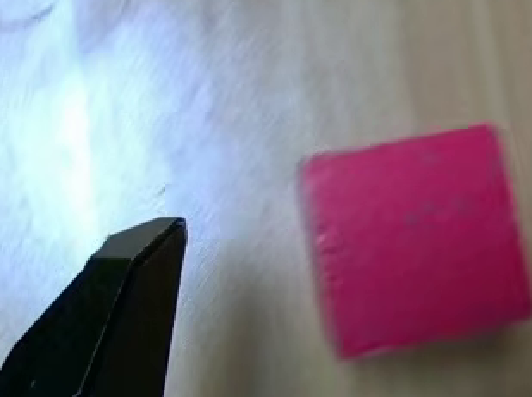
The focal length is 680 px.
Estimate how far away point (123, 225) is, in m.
0.16
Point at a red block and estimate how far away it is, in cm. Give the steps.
Location: (420, 258)
Edges: (316, 260), (515, 221)
Size in the image = √((515 − 316)² + (260 − 221)²) = 203 px
Physical size ≈ 3.7 cm
Depth = focal length × physical size ÷ size in the image = 680 × 3.7 ÷ 203 = 12.4 cm
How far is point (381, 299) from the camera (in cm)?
12.1
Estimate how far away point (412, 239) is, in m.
0.12
